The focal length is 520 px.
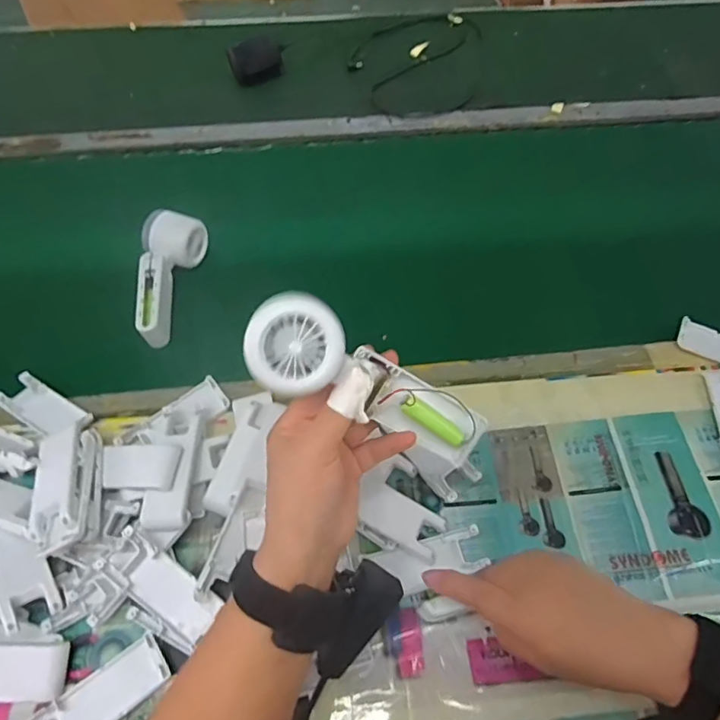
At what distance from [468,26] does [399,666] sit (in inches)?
38.33

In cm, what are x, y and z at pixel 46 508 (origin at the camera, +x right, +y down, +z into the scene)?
(-25.7, 12.3, 44.4)

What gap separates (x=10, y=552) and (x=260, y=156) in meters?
0.56

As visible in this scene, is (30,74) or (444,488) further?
(30,74)

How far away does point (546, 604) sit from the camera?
33.6 cm

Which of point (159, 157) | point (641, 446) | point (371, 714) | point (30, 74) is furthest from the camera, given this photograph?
point (30, 74)

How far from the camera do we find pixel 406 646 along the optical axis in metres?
0.41

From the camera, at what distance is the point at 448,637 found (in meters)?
0.41

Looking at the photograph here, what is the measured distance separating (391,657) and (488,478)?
0.17m

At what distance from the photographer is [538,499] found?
1.552 ft

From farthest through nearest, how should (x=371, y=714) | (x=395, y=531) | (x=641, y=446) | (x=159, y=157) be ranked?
(x=159, y=157) → (x=641, y=446) → (x=395, y=531) → (x=371, y=714)

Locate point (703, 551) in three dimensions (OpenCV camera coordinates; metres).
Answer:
(0.293, 0.163, 0.436)

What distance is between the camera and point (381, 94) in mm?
806

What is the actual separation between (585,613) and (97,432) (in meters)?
0.44

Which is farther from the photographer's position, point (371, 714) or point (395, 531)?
point (395, 531)

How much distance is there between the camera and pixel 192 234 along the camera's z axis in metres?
0.62

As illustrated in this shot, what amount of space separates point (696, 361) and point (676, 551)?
20.4 cm

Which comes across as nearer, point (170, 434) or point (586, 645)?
point (586, 645)

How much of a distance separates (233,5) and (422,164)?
195.3 cm

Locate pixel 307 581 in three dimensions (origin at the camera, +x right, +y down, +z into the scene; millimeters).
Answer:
(-30, 128, 306)

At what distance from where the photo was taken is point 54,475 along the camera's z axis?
463mm

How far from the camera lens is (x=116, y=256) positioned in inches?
28.47

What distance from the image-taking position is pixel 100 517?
44.7 cm
